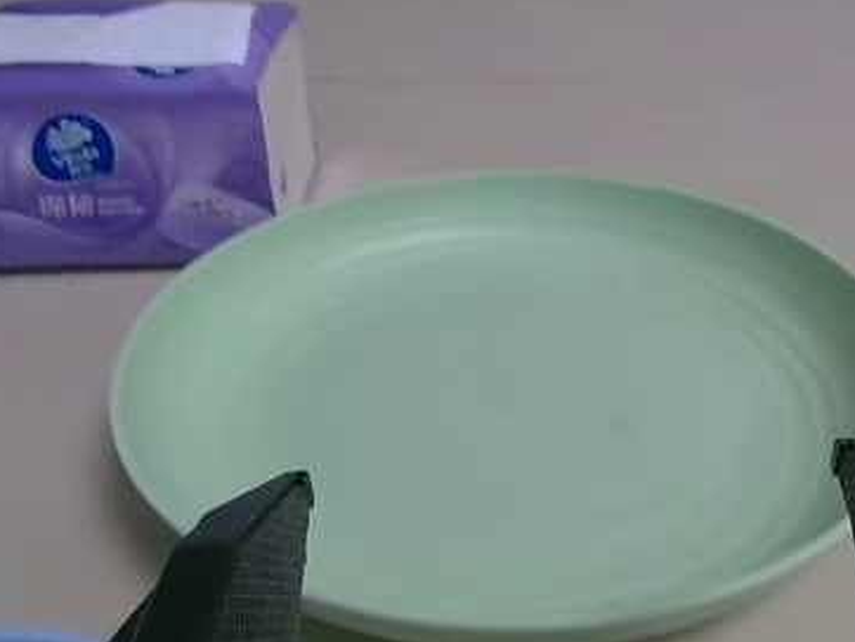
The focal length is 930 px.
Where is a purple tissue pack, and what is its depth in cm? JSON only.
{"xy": [24, 166], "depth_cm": 29.7}
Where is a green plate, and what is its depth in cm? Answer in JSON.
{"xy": [558, 395], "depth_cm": 26.4}
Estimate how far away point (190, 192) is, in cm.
30.5
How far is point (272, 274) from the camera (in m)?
0.29
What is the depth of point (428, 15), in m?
0.53
